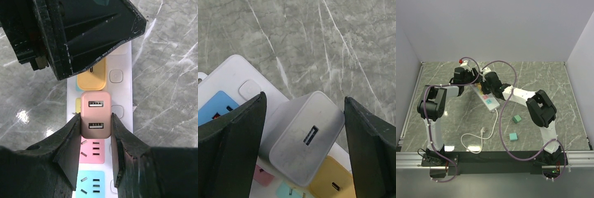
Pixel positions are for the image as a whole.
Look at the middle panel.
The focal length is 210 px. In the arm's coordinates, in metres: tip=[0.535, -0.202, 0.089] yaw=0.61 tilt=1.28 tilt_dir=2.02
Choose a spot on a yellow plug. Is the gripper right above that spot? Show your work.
Yellow plug: at (331, 182)
Going straight down, the gripper lands at: (304, 100)
Offset right in the picture: about 0.028 m
Offset up in the picture: about -0.055 m
Picture right, in the arm's axes = (cos(yaw), sin(yaw)) = (cos(0.61), sin(0.61)) = (0.820, 0.573)
Picture up, in the arm's axes = (-sin(yaw), cos(yaw)) = (-0.573, 0.820)
Move = offset right * picture right + offset up * picture up = 0.028 * (0.820, 0.573) + (-0.055) * (-0.573, 0.820) = (0.054, -0.029) m
Target = tip + move = (0.535, -0.202) + (0.054, -0.029) = (0.589, -0.231) m
Length of the move = sqrt(0.054^2 + (-0.029)^2) = 0.061 m
Lined up (within 0.02 m)? 0.061 >= 0.02, so no
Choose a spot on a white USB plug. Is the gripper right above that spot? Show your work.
White USB plug: at (300, 142)
Going straight down, the gripper lands at: (304, 100)
Offset right in the picture: about -0.008 m
Offset up in the picture: about -0.029 m
Picture right, in the arm's axes = (cos(yaw), sin(yaw)) = (cos(0.61), sin(0.61)) = (0.820, 0.573)
Picture up, in the arm's axes = (-sin(yaw), cos(yaw)) = (-0.573, 0.820)
Move = offset right * picture right + offset up * picture up = -0.008 * (0.820, 0.573) + (-0.029) * (-0.573, 0.820) = (0.010, -0.028) m
Target = tip + move = (0.535, -0.202) + (0.010, -0.028) = (0.545, -0.230) m
Length of the move = sqrt(0.010^2 + (-0.028)^2) = 0.030 m
Lined up (within 0.02 m)? 0.030 >= 0.02, so no
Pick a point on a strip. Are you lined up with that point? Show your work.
Strip: at (230, 79)
Going straight down, the gripper lands at: (304, 100)
Offset right in the picture: about -0.047 m
Offset up in the picture: about 0.020 m
Picture right, in the arm's axes = (cos(yaw), sin(yaw)) = (cos(0.61), sin(0.61)) = (0.820, 0.573)
Picture up, in the arm's axes = (-sin(yaw), cos(yaw)) = (-0.573, 0.820)
Move = offset right * picture right + offset up * picture up = -0.047 * (0.820, 0.573) + 0.020 * (-0.573, 0.820) = (-0.050, -0.011) m
Target = tip + move = (0.535, -0.202) + (-0.050, -0.011) = (0.485, -0.213) m
Length of the move = sqrt((-0.050)^2 + (-0.011)^2) = 0.051 m
Lined up (within 0.02 m)? 0.051 >= 0.02, so no
